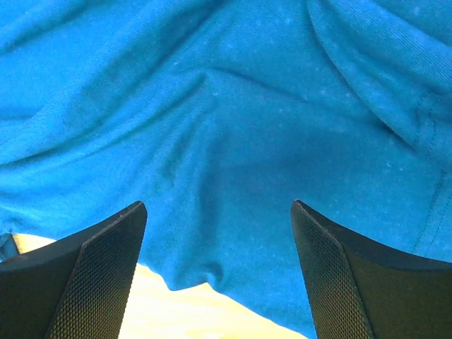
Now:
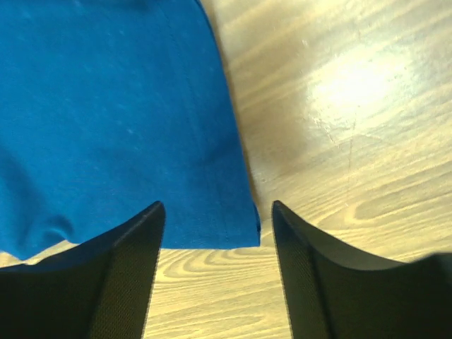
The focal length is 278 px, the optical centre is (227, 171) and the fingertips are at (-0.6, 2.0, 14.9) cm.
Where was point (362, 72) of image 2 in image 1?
out of view
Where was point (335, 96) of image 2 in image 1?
out of view
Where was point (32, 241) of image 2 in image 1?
[188, 277]
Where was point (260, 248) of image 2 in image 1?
out of view
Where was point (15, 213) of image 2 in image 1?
[189, 249]
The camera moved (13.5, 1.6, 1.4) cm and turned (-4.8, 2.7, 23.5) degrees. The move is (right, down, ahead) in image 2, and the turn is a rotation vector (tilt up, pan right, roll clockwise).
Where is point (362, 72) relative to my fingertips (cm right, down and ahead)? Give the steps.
Same point in image 1: out of view, so can't triangulate
Depth by eye ≈ 13.3 cm
Right of the camera = (x − centre x) × depth / focal length = (362 − 227) × 13.3 / 278 = 6.5 cm
Down from the camera = (y − centre y) × depth / focal length = (72 − 171) × 13.3 / 278 = -4.7 cm
From the fingertips = (right, down, depth) − fingertips = (6.5, -4.7, 13.3) − (-0.6, 2.0, 14.9) = (7.1, -6.7, -1.6) cm
Is that point where the fingertips would close? no
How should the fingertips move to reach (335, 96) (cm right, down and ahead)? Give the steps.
Same point in image 1: out of view, so can't triangulate
Depth by eye ≈ 14.0 cm
Right of the camera = (x − centre x) × depth / focal length = (335 − 227) × 14.0 / 278 = 5.4 cm
Down from the camera = (y − centre y) × depth / focal length = (96 − 171) × 14.0 / 278 = -3.8 cm
From the fingertips = (right, down, depth) − fingertips = (5.4, -3.8, 14.0) − (-0.6, 2.0, 14.9) = (6.0, -5.8, -0.9) cm
Is that point where the fingertips would close? no
